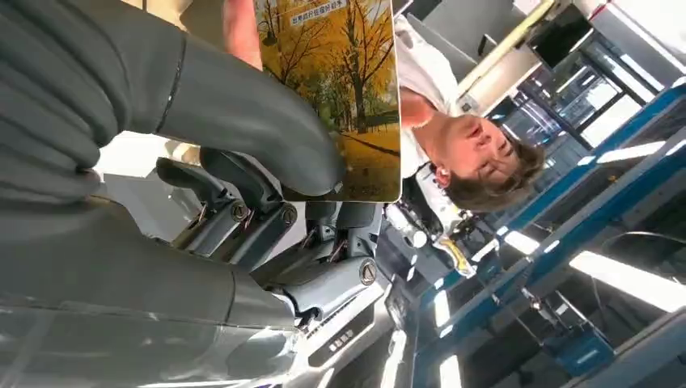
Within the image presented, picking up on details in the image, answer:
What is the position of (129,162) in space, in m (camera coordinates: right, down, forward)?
(-0.390, -0.062, 0.632)

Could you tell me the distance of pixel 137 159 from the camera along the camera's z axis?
0.638 m

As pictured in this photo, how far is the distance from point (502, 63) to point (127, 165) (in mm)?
2743

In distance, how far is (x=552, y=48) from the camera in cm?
253.0

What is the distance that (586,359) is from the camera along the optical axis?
5.995 ft

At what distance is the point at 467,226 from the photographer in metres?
2.061

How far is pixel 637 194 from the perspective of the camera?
331.0 cm

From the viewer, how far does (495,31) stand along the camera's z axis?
245.5cm

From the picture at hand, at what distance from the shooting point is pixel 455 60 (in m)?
2.493

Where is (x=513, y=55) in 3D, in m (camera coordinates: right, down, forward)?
(1.282, -1.069, 2.623)

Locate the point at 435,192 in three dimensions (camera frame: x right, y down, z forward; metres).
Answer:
(0.526, -0.022, 2.000)

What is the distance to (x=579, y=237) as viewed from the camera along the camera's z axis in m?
3.443

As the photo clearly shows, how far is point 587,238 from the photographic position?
3472mm
